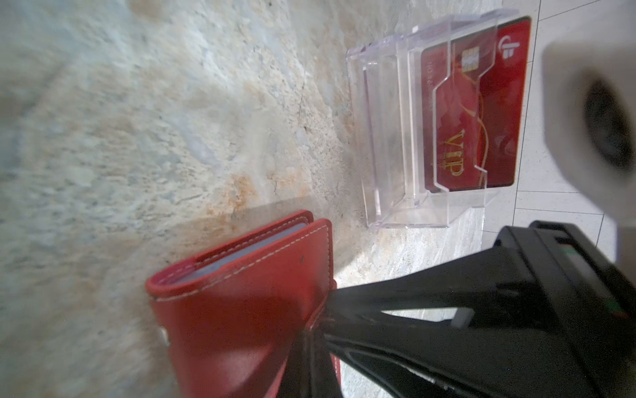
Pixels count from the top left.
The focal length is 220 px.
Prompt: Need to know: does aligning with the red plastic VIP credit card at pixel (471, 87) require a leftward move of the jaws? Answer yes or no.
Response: No.

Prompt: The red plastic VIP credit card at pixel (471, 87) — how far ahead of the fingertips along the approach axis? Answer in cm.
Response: Looks like 8.7 centimetres.

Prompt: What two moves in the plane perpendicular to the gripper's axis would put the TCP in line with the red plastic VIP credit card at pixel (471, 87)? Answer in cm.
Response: Move the gripper 10.0 centimetres to the right and 8.9 centimetres up.

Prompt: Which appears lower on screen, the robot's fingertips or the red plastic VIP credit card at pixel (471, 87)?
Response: The robot's fingertips are lower in the photo.

